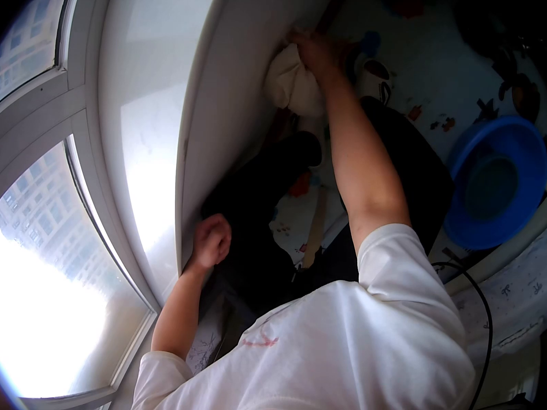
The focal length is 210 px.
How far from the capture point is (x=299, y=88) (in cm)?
31.4

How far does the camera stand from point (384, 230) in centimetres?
20.6

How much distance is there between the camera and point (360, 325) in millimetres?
160

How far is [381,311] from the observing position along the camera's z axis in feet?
0.499

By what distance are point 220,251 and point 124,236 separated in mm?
200

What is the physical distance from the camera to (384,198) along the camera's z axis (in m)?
0.235

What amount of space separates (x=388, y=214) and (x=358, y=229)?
0.138ft

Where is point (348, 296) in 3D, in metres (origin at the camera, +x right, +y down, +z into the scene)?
(0.081, 0.098, 0.200)

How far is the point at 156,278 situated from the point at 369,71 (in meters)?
0.947

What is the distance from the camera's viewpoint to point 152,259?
520 mm

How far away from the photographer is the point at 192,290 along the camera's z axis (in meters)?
0.340

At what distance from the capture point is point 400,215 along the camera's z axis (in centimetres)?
21.6

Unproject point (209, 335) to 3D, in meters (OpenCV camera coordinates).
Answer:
(-0.353, 0.709, 0.944)

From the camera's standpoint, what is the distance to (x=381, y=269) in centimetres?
18.0

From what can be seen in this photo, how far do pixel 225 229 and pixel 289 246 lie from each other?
792 millimetres

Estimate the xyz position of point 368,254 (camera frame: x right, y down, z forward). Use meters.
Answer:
(0.102, 0.053, 0.205)
